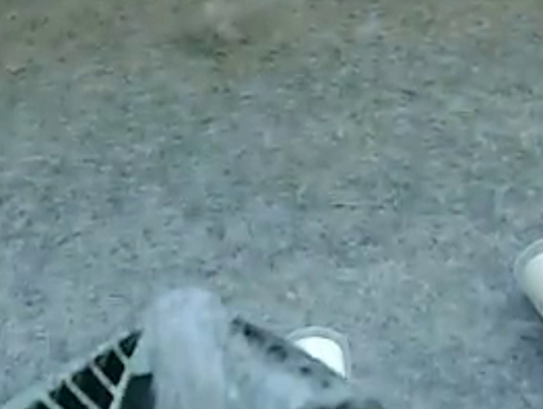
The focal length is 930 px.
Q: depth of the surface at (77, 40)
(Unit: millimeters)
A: 361 mm.
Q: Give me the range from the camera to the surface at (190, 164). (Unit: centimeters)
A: 30 cm.
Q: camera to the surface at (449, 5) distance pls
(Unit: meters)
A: 0.36 m.
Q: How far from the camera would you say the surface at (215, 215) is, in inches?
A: 11 in.
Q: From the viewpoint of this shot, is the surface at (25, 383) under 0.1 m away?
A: Nope.
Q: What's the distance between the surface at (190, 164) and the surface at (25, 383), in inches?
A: 4 in.
